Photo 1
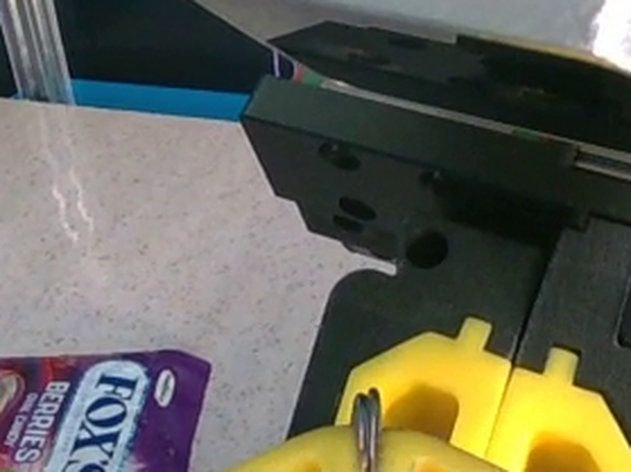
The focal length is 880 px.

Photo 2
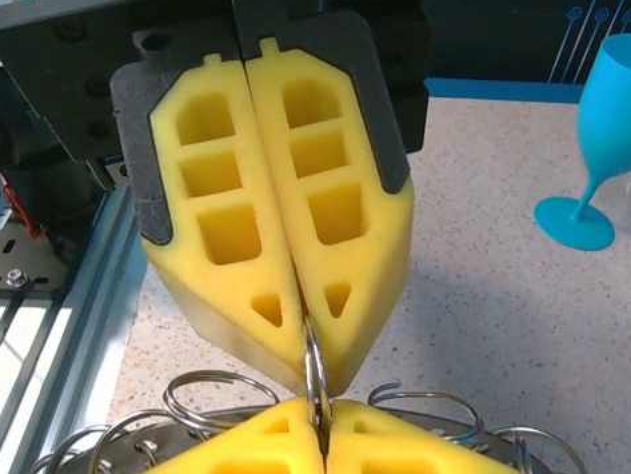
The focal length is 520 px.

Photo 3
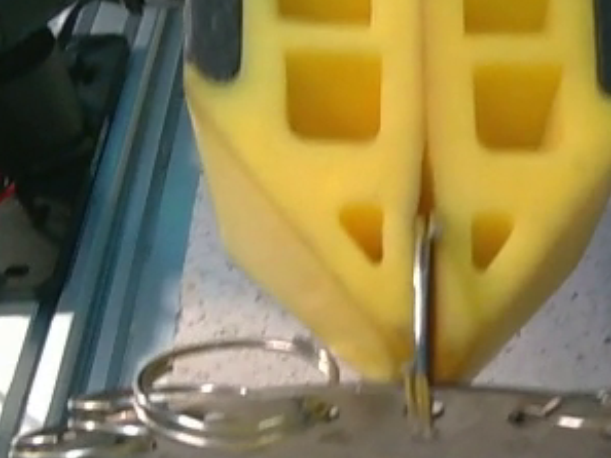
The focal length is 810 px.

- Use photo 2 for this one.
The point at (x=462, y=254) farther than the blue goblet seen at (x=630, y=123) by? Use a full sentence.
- The extra depth of the point at (x=462, y=254) over the blue goblet seen at (x=630, y=123) is 7.6 cm.
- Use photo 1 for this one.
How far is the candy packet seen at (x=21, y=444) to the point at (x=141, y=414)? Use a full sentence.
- The estimated distance from the point at (x=141, y=414) to the candy packet seen at (x=21, y=444) is 5.7 cm.
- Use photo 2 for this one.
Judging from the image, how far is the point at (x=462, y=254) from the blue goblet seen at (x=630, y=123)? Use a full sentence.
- The actual distance between the point at (x=462, y=254) and the blue goblet seen at (x=630, y=123) is close to 16.2 cm.
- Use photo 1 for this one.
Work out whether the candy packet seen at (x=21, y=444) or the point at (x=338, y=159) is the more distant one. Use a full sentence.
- Depth comparison of the candy packet seen at (x=21, y=444) and the point at (x=338, y=159): the farther is the candy packet seen at (x=21, y=444).
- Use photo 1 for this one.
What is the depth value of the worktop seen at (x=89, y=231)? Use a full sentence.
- The distance between the lens and the worktop seen at (x=89, y=231) is 63.6 cm.
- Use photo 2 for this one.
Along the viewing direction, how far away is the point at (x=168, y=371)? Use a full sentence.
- From where the picture was taken, the point at (x=168, y=371) is about 35.3 cm away.
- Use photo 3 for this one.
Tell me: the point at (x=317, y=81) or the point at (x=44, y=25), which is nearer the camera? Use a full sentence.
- Of the two, the point at (x=317, y=81) and the point at (x=44, y=25), the one nearest the camera is the point at (x=317, y=81).
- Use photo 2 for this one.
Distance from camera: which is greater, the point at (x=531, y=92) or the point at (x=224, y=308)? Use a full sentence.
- When the point at (x=531, y=92) and the point at (x=224, y=308) are compared by camera distance, the farther is the point at (x=531, y=92).
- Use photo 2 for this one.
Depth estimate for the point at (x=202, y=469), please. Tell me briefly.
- The depth of the point at (x=202, y=469) is 6.8 cm.
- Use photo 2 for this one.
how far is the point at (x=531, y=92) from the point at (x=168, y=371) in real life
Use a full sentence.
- The distance separating the point at (x=168, y=371) and the point at (x=531, y=92) is roughly 59.6 cm.
